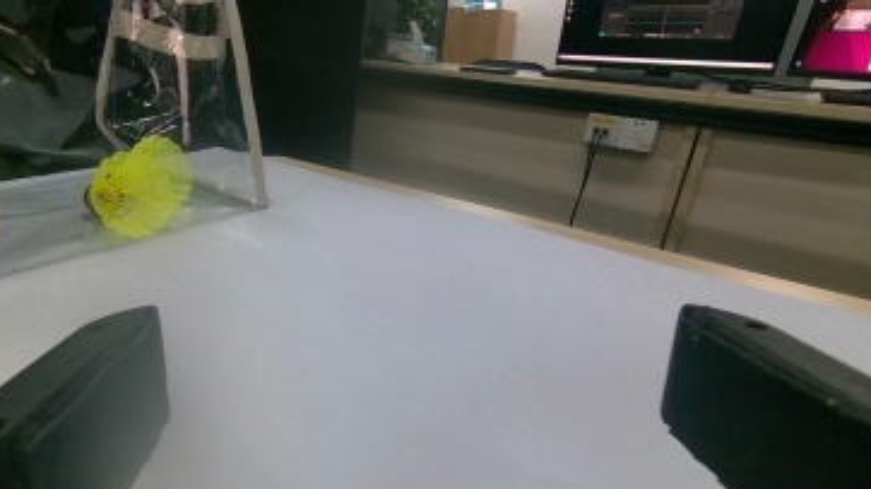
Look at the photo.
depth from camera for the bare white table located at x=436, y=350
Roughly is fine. About 28 cm from the camera.
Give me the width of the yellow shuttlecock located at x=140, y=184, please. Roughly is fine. 8 cm, roughly.
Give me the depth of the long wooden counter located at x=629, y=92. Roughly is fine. It's 110 cm away.
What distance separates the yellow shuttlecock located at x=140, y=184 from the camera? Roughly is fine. About 42 cm.
